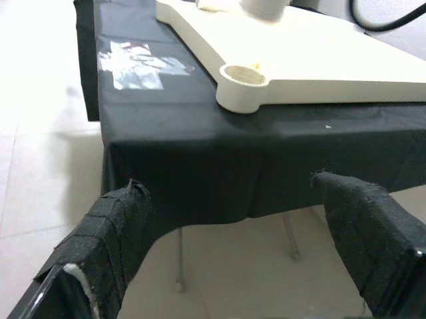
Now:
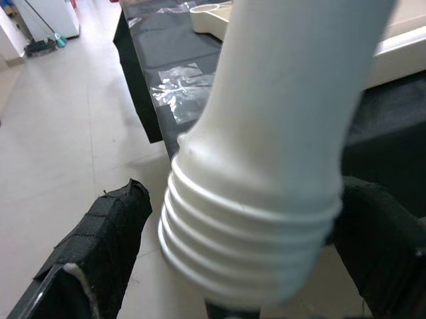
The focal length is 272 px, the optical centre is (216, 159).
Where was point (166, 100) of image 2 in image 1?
[110, 68]
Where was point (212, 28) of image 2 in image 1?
[172, 22]
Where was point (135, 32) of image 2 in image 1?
[98, 0]
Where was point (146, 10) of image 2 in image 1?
out of view
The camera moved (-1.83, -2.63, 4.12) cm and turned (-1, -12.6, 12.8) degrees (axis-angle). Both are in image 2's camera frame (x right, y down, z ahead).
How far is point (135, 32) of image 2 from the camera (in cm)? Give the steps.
Same point in image 1: (98, 0)
Lens distortion: small
Without the rotation = (98, 0) rotated by (1, 12.6, -12.8) degrees = (133, 28)
Disparity in y = 28 - 32 = -4 px, too small to triangulate
Estimated depth ≈ 49.6 cm
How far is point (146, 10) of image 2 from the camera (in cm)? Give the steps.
Same point in image 1: out of view, so can't triangulate
Estimated depth ≈ 60.9 cm
